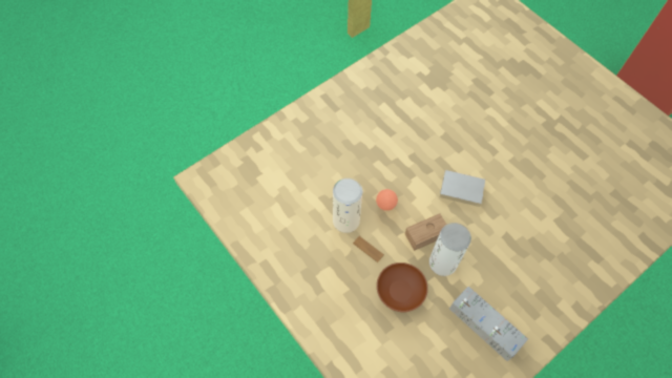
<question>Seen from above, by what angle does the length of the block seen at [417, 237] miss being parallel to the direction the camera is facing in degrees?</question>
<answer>Around 65°</answer>
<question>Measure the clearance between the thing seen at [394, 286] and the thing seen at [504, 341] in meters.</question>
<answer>Around 0.046 metres</answer>
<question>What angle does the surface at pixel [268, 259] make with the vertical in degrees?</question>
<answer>Around 90°</answer>
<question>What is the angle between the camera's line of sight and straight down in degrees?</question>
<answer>Around 28°</answer>
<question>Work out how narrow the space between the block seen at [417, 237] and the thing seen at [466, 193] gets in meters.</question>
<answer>Around 0.050 metres</answer>
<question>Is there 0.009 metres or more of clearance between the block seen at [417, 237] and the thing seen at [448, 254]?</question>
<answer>Yes</answer>
